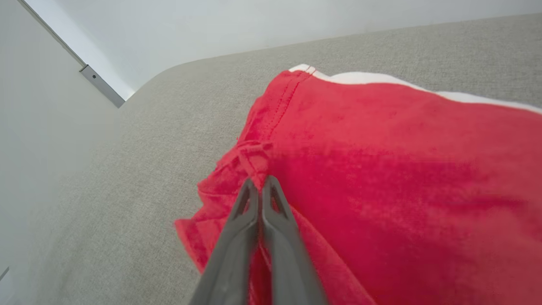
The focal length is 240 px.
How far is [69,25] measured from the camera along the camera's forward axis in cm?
82.2

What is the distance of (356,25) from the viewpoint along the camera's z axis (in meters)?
0.451

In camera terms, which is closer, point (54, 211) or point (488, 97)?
point (488, 97)

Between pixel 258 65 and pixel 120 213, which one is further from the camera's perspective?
pixel 258 65

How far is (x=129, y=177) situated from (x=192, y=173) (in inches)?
3.67

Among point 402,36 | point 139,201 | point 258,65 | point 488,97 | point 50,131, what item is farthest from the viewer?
point 50,131

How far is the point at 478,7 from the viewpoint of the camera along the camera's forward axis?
354 millimetres

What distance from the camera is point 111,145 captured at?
0.341 m

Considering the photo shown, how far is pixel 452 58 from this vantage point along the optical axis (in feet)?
0.683

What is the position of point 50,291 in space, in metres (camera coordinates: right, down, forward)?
(-0.213, 0.133, 0.206)

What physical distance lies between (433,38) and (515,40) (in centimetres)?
6.5

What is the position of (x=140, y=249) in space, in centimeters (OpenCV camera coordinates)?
(-10.6, 7.9, 18.5)

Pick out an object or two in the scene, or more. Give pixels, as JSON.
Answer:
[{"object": "garment", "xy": [395, 154]}]

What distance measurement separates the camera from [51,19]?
2.622ft

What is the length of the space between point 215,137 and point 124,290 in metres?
0.149

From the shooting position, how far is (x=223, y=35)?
0.594m

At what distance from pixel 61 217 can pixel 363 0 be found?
54.9cm

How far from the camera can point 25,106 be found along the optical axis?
0.728m
